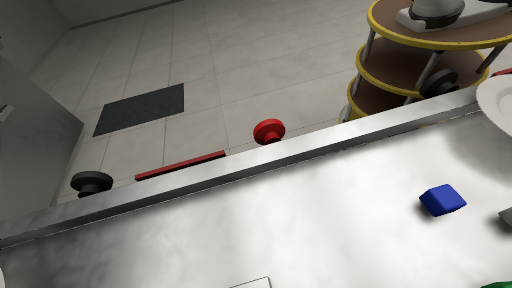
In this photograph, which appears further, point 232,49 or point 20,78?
point 232,49

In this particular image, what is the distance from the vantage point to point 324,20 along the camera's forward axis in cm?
288.5

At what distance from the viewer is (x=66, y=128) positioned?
193.9cm

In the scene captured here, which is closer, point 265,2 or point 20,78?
point 20,78

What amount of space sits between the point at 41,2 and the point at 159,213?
6129 millimetres

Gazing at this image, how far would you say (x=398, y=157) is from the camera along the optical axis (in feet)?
1.48

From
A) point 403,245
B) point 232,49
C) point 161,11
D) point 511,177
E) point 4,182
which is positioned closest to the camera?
point 403,245

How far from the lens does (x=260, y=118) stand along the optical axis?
1.89 m

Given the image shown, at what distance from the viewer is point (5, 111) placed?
145.2cm

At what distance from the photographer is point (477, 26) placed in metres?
0.75

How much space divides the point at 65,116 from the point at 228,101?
1.61 m

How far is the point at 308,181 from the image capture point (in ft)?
1.47

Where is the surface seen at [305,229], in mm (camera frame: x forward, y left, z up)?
(389, -97, -168)

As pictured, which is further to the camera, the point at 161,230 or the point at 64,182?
the point at 64,182

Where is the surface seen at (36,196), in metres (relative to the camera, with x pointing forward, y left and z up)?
(1.522, 1.684, -0.403)

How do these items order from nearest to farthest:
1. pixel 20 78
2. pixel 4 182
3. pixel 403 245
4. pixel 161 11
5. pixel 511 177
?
1. pixel 403 245
2. pixel 511 177
3. pixel 4 182
4. pixel 20 78
5. pixel 161 11

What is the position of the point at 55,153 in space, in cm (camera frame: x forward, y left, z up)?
(176.2, 178.0, -8.4)

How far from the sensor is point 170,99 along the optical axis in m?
2.28

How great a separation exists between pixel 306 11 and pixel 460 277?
3705mm

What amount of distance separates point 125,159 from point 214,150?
33.64 inches

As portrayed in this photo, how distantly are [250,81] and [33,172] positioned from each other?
6.721 ft

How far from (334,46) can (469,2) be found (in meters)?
1.79

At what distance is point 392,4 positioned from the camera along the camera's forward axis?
3.150 ft
